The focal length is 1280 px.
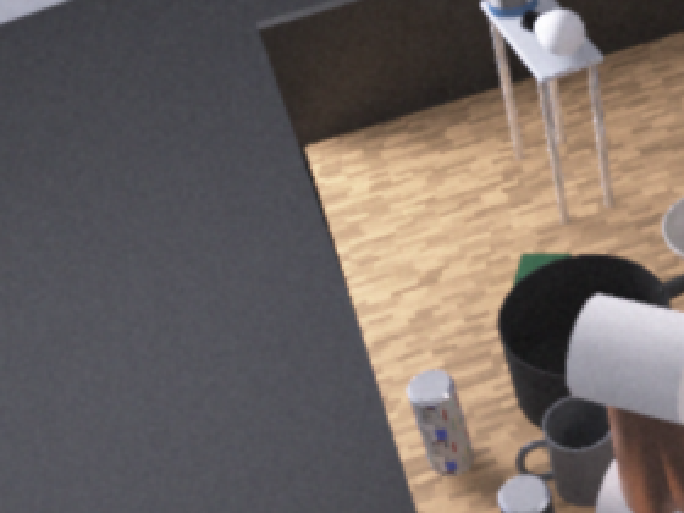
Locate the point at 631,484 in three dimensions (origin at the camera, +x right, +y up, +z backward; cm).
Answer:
(25.5, -20.2, -110.2)

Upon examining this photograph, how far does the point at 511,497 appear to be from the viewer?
1.25 metres

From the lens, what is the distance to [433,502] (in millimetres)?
1436

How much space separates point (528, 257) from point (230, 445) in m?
1.13

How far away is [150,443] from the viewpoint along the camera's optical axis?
2.68m

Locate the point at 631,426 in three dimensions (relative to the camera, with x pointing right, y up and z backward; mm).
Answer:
(241, -141, -1042)

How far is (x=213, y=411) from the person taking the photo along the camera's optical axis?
270.6cm

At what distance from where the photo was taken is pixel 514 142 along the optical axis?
184.4cm

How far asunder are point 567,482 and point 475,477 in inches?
5.10

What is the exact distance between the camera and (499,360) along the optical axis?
1574 mm

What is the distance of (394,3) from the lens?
188.8 cm

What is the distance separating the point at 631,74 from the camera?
1952 millimetres
